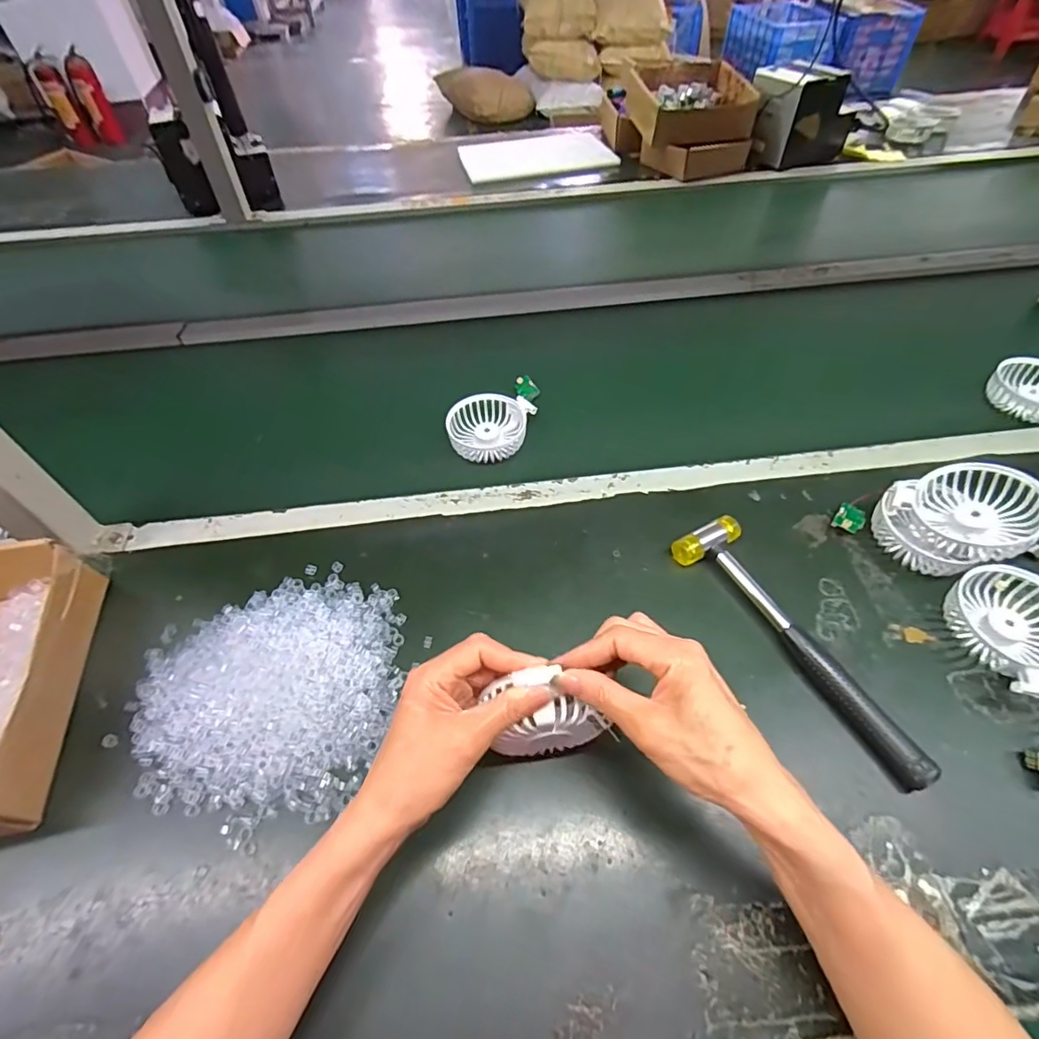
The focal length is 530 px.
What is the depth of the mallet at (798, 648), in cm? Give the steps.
Edge pixels: (692, 531), (938, 779)
True span ≈ 28.4 cm
Span in pixels = √((938 - 692)² + (779 - 531)²) = 349 px
Depth = focal length · true span / span in pixels = 530 · 28.4 / 349 = 43.1 cm
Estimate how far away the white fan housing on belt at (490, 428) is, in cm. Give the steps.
Edge pixels: (447, 413), (535, 413)
True span ≈ 10.2 cm
Span in pixels = 535 - 447 = 88 px
Depth = focal length · true span / span in pixels = 530 · 10.2 / 88 = 61.4 cm
